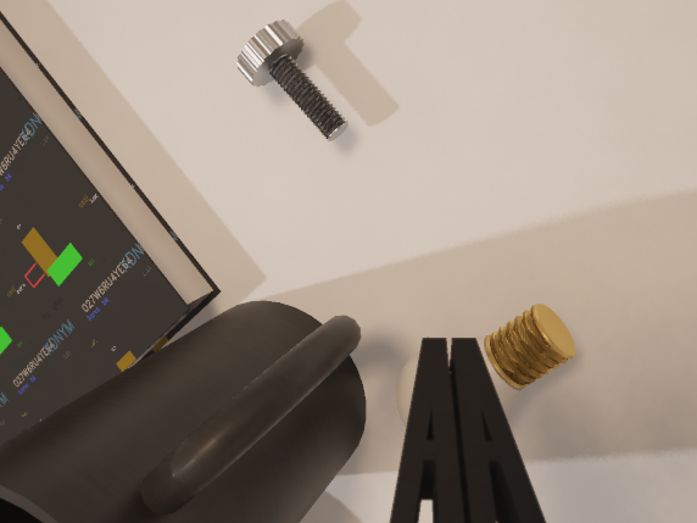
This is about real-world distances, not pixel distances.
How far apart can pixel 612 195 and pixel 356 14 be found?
0.278 feet

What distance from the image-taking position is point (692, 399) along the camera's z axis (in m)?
0.185

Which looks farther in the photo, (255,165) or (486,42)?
(255,165)

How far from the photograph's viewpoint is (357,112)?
0.662ft

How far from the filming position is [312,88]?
0.193 m

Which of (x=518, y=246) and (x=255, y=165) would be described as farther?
(x=255, y=165)

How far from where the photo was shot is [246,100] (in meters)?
0.215

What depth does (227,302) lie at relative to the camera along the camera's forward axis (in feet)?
0.786

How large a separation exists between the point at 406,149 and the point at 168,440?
10.1 centimetres

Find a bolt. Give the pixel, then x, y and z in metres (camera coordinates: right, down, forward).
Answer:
(279,65), at (-0.019, -0.054, 0.194)

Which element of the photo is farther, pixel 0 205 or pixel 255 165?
pixel 0 205

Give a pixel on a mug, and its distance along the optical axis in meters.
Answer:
[143, 423], 0.159 meters

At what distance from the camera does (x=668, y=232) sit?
177mm

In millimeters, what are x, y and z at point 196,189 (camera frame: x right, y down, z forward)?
(-50, -24, 232)

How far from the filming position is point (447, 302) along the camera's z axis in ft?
0.677

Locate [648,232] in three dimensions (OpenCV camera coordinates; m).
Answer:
(0.077, -0.007, 0.178)

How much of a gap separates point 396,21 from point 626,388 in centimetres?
11.8

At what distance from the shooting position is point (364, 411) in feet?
0.745

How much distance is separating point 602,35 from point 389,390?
0.120 meters
